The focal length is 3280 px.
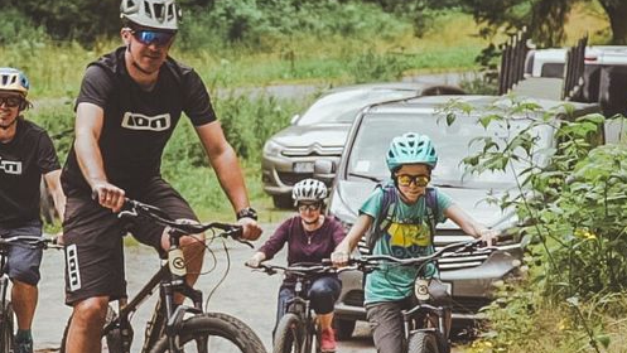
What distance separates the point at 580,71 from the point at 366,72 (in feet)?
132

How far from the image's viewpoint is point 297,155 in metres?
42.5

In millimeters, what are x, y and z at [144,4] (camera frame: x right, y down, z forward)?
(-687, -701, 13344)

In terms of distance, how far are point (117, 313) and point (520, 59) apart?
39.8 meters

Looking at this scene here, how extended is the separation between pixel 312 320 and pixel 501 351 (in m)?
1.21

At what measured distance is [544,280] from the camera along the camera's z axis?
1907 cm

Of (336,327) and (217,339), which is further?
(336,327)

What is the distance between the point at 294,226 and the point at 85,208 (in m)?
6.75

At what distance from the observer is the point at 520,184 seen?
19395mm

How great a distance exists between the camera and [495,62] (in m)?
69.9

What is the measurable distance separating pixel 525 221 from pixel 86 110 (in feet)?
20.0

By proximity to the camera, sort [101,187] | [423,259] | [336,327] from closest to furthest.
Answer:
[101,187], [423,259], [336,327]

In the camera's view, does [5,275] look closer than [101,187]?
No

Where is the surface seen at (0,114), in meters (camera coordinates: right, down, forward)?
(-1.79, -0.36, 18.73)

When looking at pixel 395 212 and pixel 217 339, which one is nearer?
pixel 217 339

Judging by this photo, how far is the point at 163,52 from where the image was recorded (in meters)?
13.5

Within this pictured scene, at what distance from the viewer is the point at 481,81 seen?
59915mm

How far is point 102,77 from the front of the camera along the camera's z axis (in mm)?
13514

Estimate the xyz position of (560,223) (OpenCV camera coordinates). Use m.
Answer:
(1.42, 0.27, 19.00)

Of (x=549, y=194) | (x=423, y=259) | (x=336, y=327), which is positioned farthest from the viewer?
(x=336, y=327)

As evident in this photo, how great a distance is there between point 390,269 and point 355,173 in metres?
12.3

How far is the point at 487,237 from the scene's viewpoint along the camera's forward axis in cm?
1501

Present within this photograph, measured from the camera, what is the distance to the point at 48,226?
3836cm
